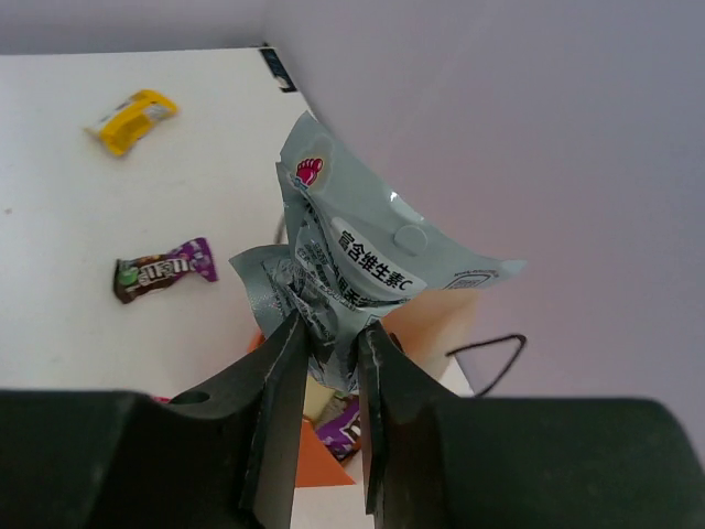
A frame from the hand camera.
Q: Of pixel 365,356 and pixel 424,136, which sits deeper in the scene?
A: pixel 424,136
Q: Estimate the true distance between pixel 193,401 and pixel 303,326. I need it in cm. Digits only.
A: 5.9
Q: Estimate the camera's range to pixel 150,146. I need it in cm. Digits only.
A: 64.3
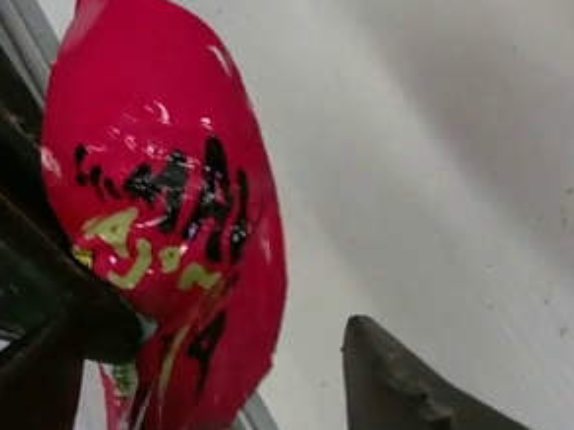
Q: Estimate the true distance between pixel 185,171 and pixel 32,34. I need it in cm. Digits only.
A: 33.6
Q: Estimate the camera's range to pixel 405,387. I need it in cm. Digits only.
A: 10.4
